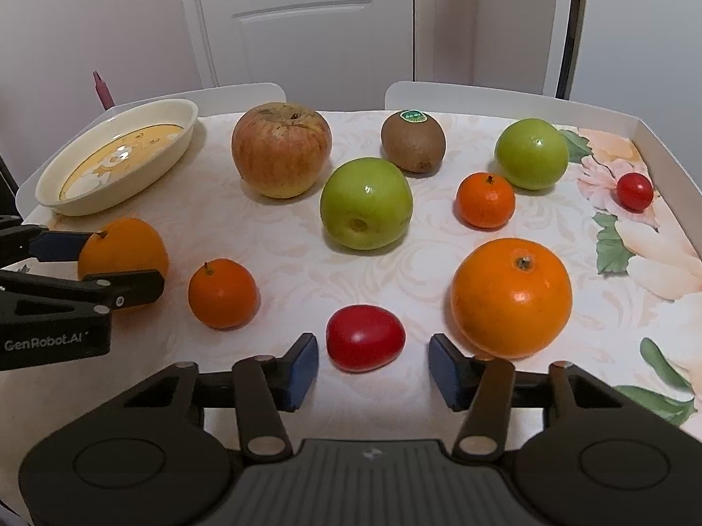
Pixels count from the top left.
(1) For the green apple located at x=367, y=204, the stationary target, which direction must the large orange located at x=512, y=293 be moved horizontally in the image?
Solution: left
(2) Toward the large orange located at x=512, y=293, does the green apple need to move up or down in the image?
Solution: down
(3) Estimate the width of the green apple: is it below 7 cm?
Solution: Yep.
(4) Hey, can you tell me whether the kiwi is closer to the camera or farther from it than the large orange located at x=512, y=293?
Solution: farther
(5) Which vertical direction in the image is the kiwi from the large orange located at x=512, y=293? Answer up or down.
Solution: up
